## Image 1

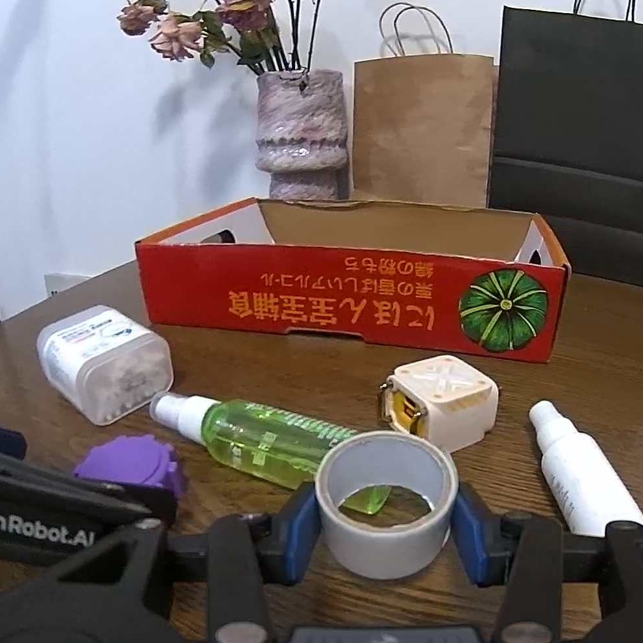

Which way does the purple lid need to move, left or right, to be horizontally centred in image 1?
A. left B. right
B.
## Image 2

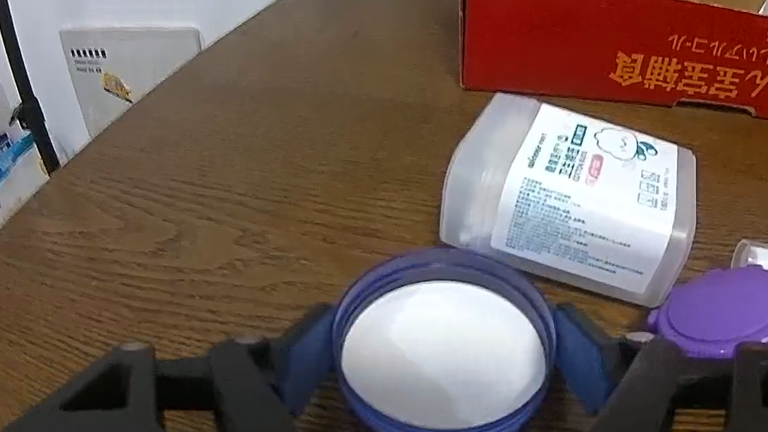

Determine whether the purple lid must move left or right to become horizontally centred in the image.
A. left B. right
A.
